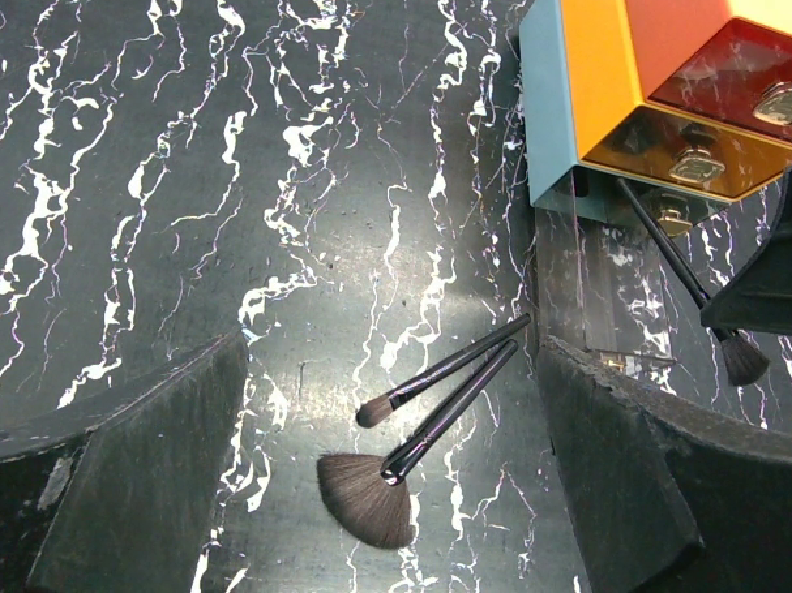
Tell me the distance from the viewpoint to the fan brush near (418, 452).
0.353m
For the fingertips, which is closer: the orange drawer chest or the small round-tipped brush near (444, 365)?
The small round-tipped brush
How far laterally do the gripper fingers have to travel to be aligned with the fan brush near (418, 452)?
Right by 0.018m
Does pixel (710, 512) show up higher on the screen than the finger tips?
No
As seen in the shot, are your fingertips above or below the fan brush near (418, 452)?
Above
